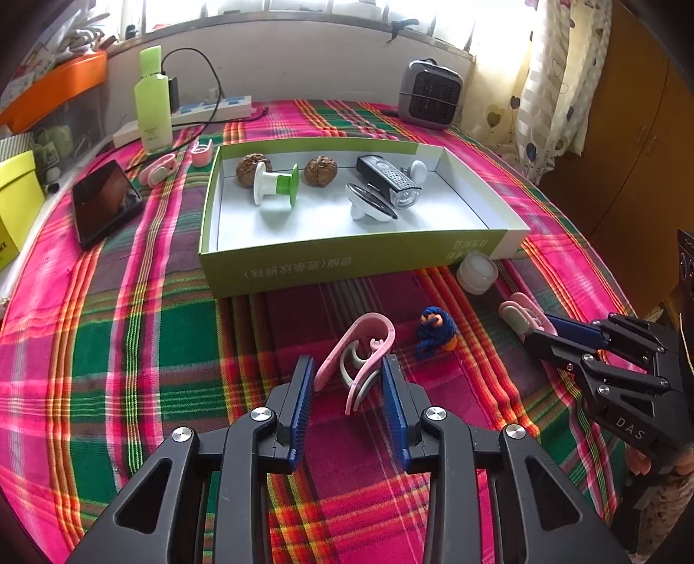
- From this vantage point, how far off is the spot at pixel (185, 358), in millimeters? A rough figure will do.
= 119
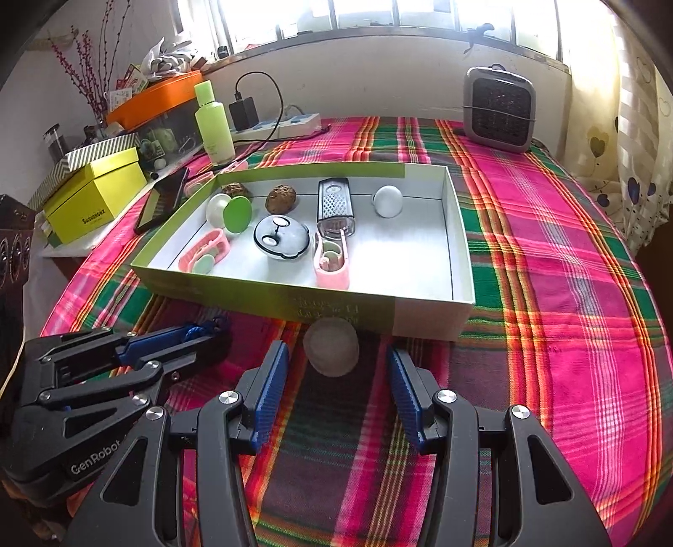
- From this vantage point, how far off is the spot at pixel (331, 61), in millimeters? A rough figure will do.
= 434
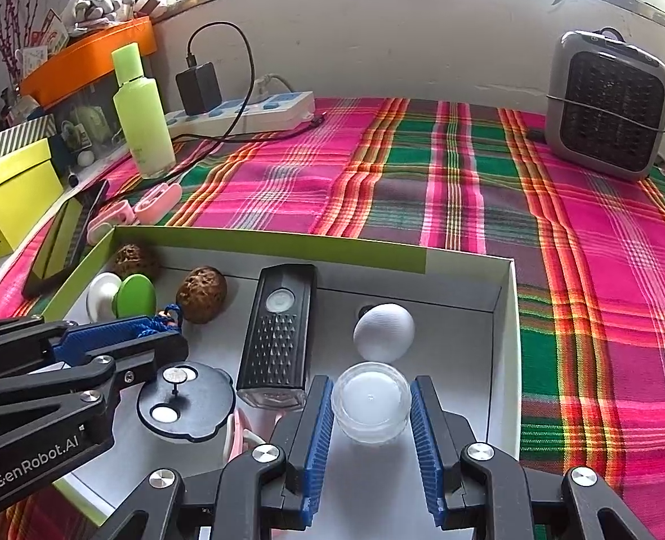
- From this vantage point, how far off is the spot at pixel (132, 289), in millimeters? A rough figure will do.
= 164
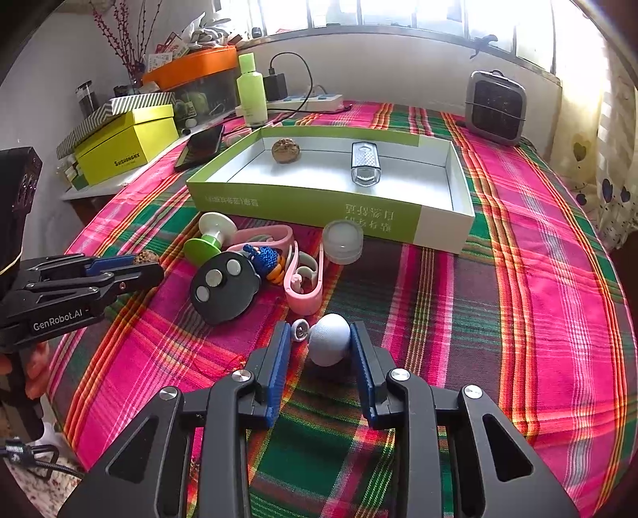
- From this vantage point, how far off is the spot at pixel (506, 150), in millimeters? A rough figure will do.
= 299
